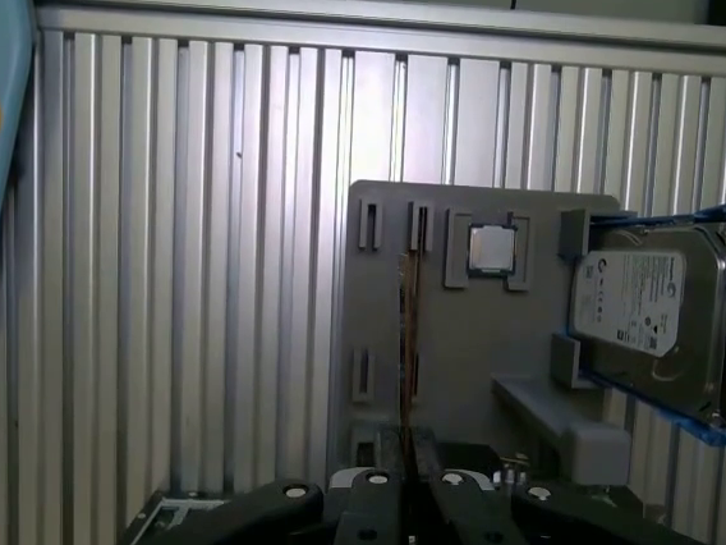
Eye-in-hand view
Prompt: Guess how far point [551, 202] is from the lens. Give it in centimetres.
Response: That's 37.3 centimetres.

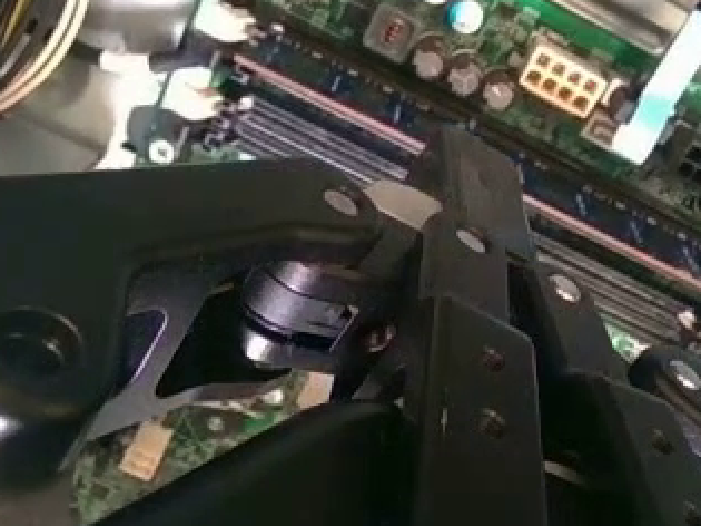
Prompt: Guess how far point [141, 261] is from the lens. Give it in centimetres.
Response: That's 8.6 centimetres.

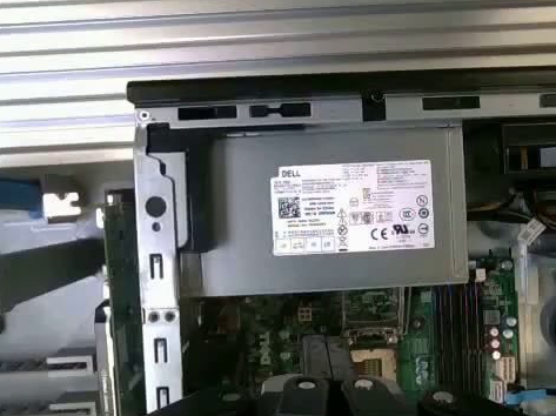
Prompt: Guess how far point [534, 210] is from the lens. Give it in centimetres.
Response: That's 32.4 centimetres.

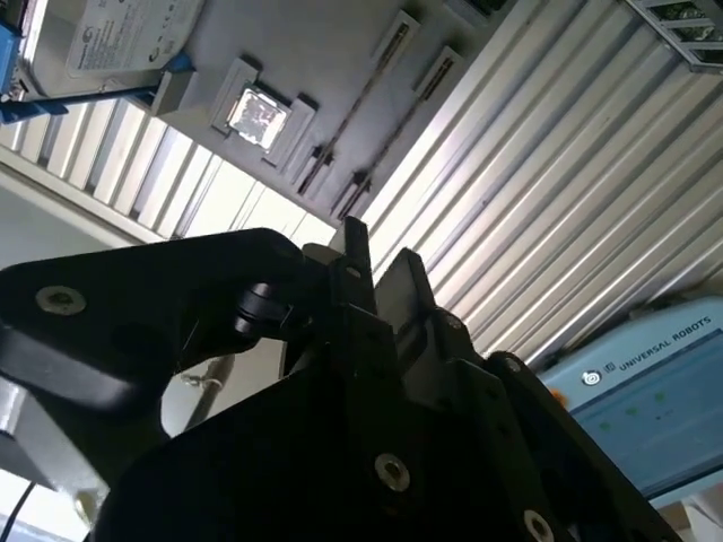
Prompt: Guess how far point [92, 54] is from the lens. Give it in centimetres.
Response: That's 21.9 centimetres.

